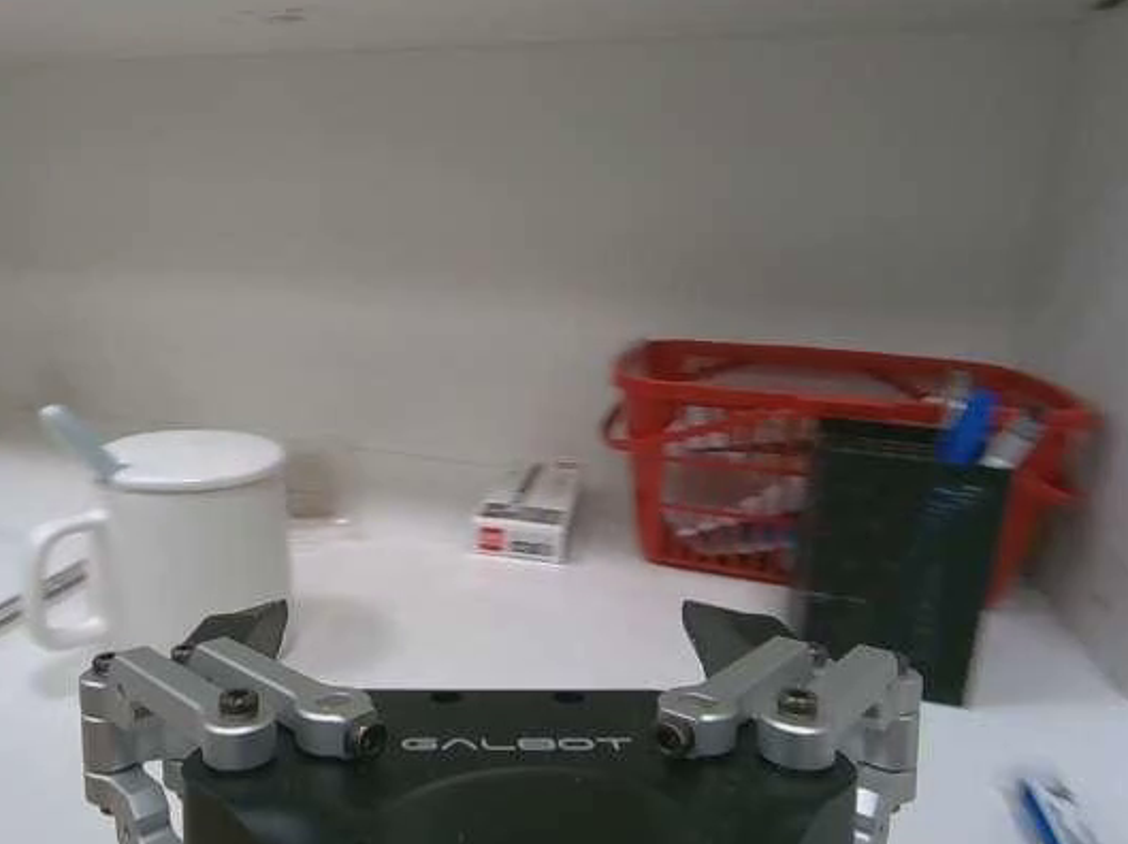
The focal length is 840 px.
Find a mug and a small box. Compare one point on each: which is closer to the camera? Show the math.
Mug: pixel (184, 531), depth ≈ 34.2 cm
Small box: pixel (525, 516), depth ≈ 51.9 cm
Compare the depths: 34.2 < 51.9
Answer: mug
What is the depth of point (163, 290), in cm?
76.2
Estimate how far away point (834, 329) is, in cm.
59.1
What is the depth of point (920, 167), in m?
0.552
